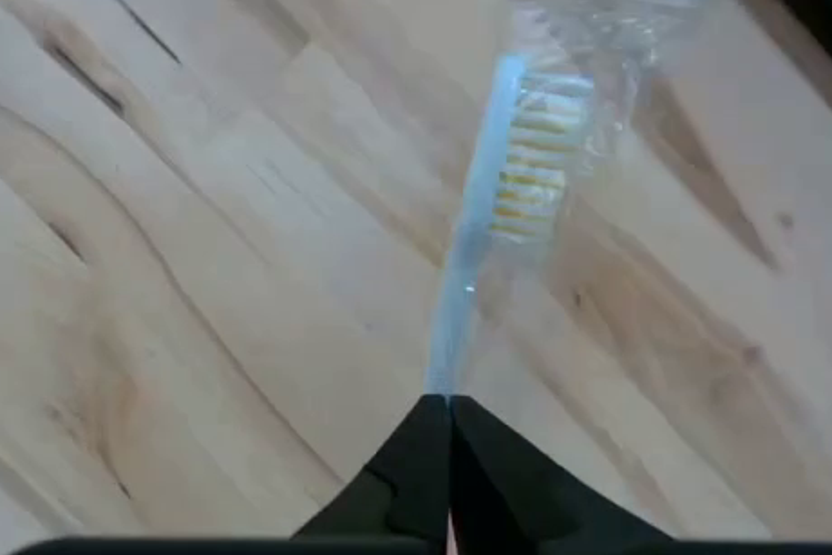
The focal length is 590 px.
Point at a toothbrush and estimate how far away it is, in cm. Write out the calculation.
Pixel: (529, 143)
Edges: (458, 220), (540, 242)
Apparent size = √((540 - 458)² + (242 - 220)²) = 85 px
Actual size ≈ 2.3 cm
Distance from the camera = focal length × actual size / apparent size = 590 × 2.3 / 85 = 16.0 cm
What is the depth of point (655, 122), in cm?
15.7
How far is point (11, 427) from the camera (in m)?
0.166
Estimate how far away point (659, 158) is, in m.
0.158
